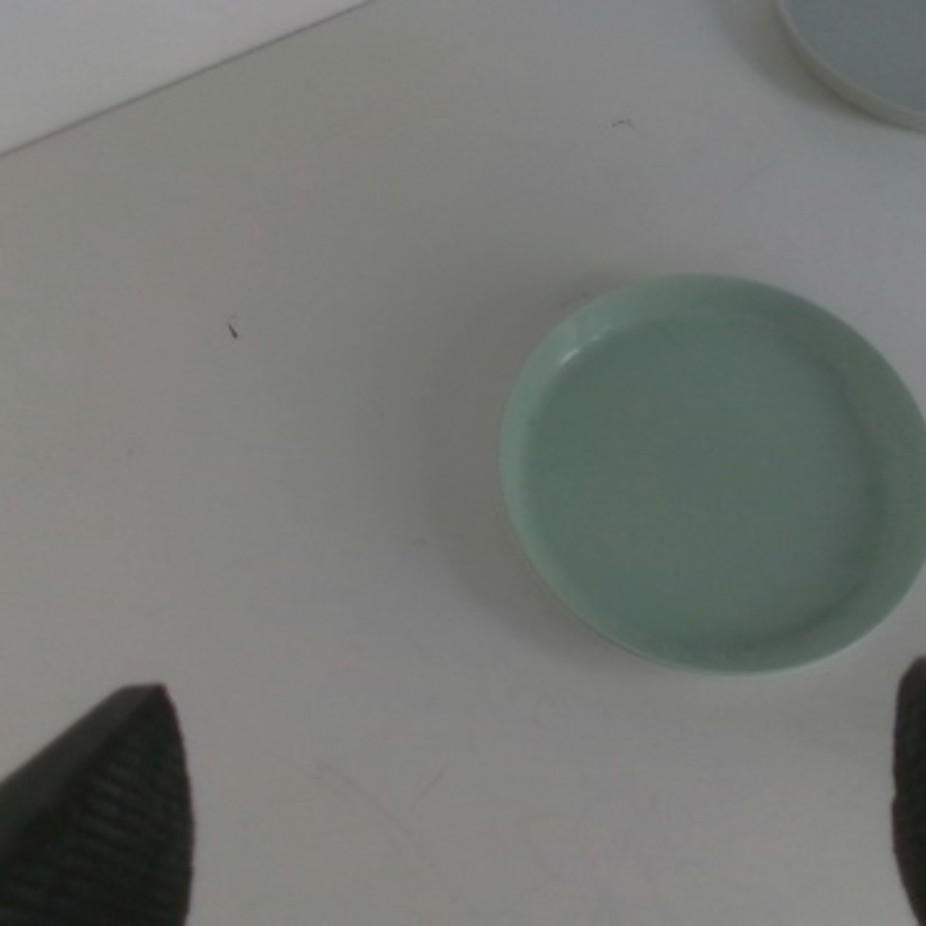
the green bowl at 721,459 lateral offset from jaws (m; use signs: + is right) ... 0.092
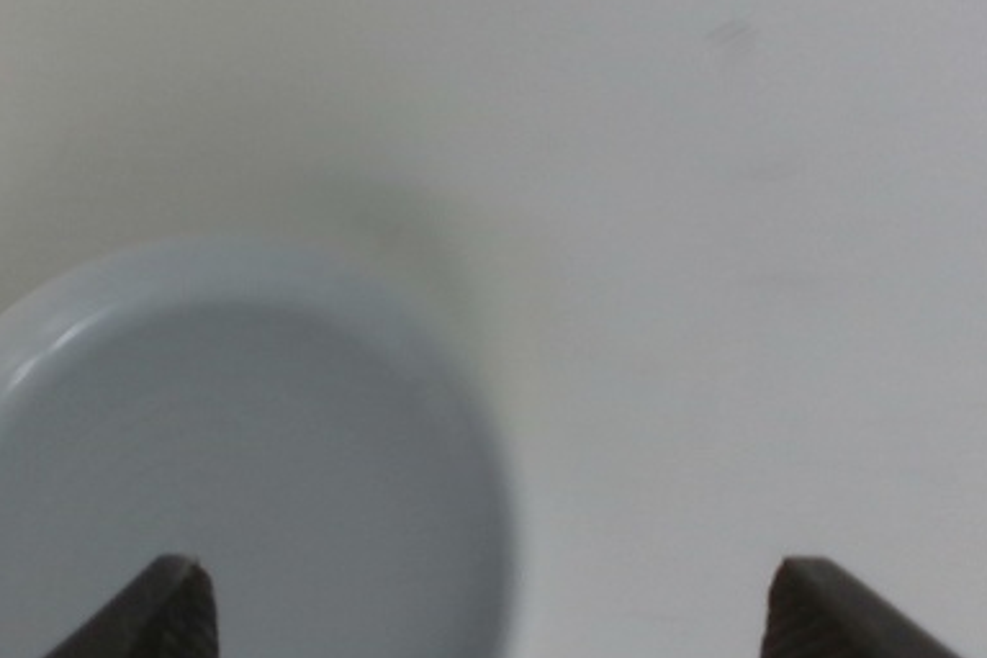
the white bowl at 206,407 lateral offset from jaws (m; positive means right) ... -0.068
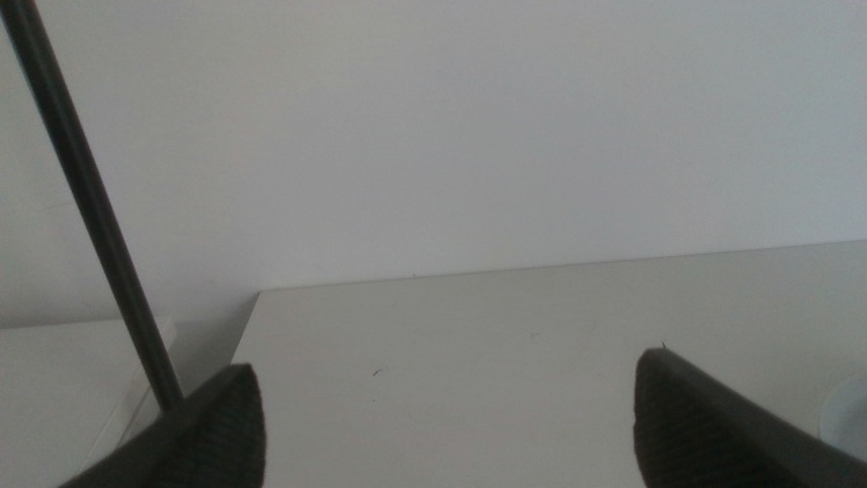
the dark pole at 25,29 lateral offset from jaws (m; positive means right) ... -0.232
